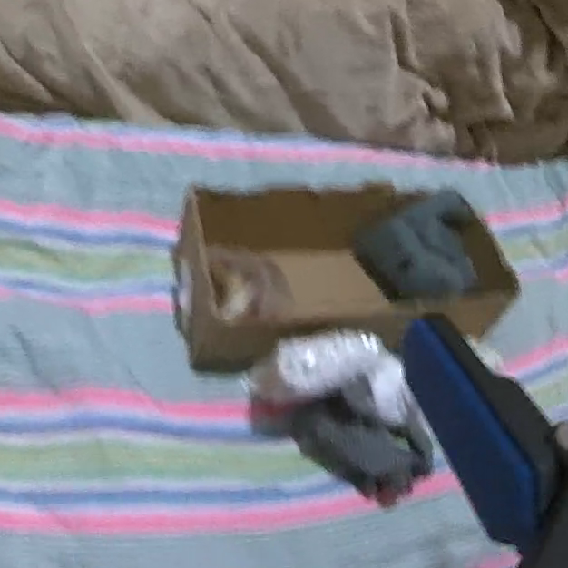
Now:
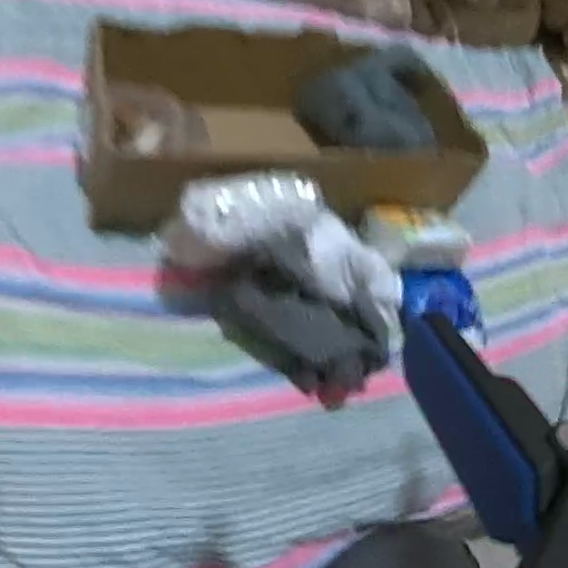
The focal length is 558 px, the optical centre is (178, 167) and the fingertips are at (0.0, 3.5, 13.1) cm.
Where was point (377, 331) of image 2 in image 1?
[424, 448]
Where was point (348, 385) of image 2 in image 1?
[400, 488]
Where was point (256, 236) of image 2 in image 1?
[332, 384]
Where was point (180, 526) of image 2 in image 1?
out of view
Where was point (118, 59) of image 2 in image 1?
[210, 223]
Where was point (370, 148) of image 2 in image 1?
[420, 298]
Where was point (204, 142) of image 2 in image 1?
[287, 299]
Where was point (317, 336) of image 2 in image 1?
[377, 455]
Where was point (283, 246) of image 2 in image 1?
[353, 389]
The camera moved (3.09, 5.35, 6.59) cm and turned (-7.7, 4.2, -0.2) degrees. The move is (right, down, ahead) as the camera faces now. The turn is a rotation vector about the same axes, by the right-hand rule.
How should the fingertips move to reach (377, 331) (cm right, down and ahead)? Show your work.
Same point in image 1: (424, 448)
Lens distortion: too large to triangulate
Depth by eye ≈ 25.4 cm
Right of the camera ≈ 9.9 cm
Down from the camera ≈ 8.1 cm
From the fingertips = (right, down, depth) - fingertips = (9.9, 8.1, 25.4) - (0.0, 3.5, 13.1) = (9.9, 4.6, 12.3) cm
Between the fingers? no
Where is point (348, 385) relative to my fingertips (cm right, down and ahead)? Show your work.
Same point in image 1: (400, 488)
Lens distortion: too large to triangulate
Depth by eye ≈ 25.0 cm
Right of the camera ≈ 8.4 cm
Down from the camera ≈ 10.7 cm
From the fingertips = (right, down, depth) - fingertips = (8.4, 10.7, 25.0) - (0.0, 3.5, 13.1) = (8.4, 7.2, 11.9) cm
Between the fingers? no
